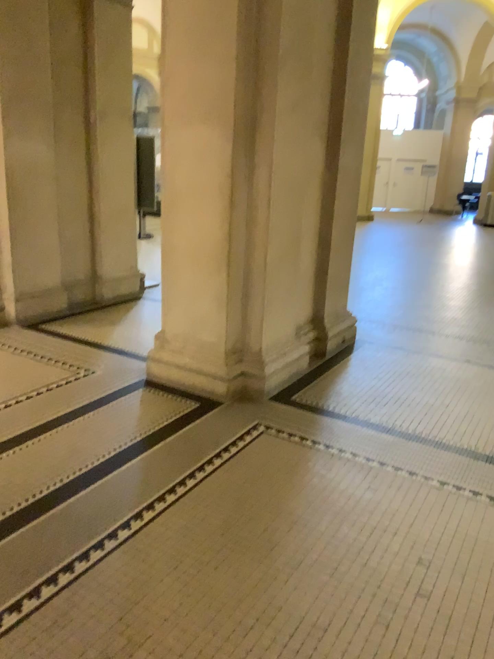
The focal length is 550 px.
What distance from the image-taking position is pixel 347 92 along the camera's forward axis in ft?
14.3

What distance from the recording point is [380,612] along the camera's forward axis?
1.95m

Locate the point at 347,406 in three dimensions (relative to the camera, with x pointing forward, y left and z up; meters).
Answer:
(3.64, -0.67, -0.56)

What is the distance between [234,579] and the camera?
2.08 m

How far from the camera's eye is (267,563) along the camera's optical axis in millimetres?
2170

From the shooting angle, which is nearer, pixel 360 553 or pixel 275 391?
pixel 360 553

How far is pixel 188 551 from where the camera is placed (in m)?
2.22

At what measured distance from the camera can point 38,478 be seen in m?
2.65

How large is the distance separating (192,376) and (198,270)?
2.37ft

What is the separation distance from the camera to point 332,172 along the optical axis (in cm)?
433

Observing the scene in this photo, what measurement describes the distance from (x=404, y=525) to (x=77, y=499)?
148 cm

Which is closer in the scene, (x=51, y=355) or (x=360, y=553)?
(x=360, y=553)

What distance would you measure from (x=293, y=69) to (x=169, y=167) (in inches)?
39.2

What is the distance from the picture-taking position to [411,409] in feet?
11.9

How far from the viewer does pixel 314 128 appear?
3969mm

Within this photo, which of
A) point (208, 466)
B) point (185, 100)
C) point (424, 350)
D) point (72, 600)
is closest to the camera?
point (72, 600)

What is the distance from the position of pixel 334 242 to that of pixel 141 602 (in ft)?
10.6

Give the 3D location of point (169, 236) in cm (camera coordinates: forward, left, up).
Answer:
(377, 52, 59)

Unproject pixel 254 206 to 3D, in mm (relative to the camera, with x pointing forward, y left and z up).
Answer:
(3588, -57, 763)

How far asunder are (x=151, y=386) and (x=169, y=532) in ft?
5.21

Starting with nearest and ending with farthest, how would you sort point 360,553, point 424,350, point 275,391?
point 360,553
point 275,391
point 424,350

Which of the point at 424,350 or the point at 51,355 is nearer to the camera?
the point at 51,355

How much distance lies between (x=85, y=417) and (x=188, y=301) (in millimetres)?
1052
